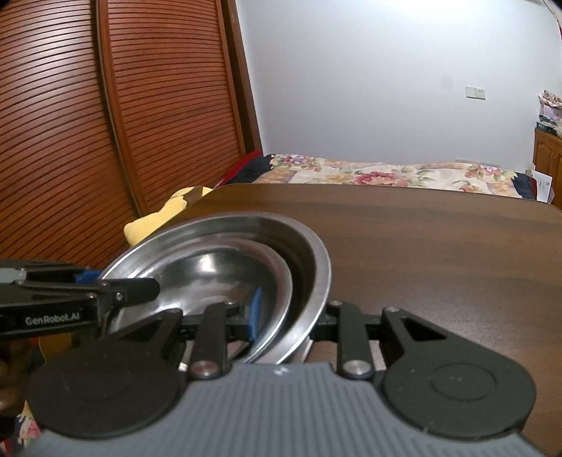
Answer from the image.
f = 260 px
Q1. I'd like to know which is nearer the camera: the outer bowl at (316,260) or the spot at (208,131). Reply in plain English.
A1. The outer bowl at (316,260) is nearer.

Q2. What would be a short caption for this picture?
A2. Metal bowls above a brown table

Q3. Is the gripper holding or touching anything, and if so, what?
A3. Shiny metal bowls, one inside another

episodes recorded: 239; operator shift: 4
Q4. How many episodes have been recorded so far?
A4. 239 episodes

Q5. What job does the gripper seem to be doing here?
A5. Handling nested metal bowls

